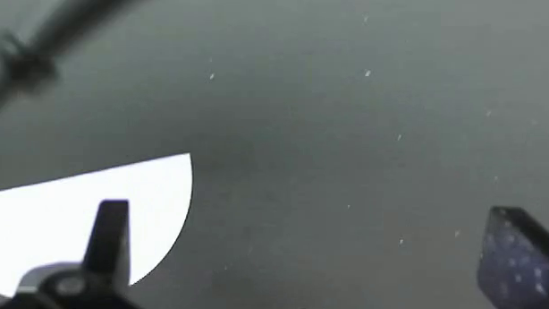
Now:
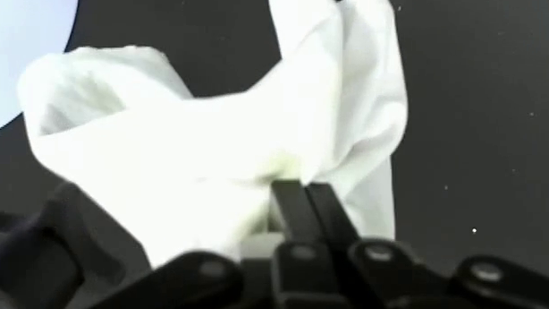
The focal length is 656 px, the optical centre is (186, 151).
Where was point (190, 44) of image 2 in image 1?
[272, 187]
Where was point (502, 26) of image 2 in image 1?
[466, 133]
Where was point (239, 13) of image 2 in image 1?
[300, 162]
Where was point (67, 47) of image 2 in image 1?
[187, 208]
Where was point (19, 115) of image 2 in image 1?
[159, 261]
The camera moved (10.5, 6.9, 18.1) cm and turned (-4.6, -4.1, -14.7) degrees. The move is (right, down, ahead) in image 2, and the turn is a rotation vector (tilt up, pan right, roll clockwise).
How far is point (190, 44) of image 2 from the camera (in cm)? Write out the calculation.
Match in image 1: (272, 187)
Lens distortion: small
Without the rotation = (272, 187) rotated by (4.6, 4.1, 14.7) degrees = (314, 162)
Shift in x = 314 − 190 = 124 px
Pixels from centre = 314 − 186 = 128 px
Depth = (focal length × move right − pixels from centre × move ahead) / shift = (656 × 10.5 − 128 × 18.1) / 124 = (6888 − 2316.8) / 124 = 4571.2 / 124 = 36.9 cm
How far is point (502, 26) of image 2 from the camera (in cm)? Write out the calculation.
Match in image 1: (466, 133)
Lens distortion: small
Without the rotation = (466, 133) rotated by (4.6, 4.1, 14.7) degrees = (525, 160)
Shift in y = 160 − 26 = 134 px
Pixels from centre = 160 − 151 = 9 px
Depth = (focal length × move down − pixels from centre × move ahead) / shift = (656 × 6.9 − 9 × 18.1) / 134 = (4526.4 − 162.9) / 134 = 4363.5 / 134 = 32.6 cm
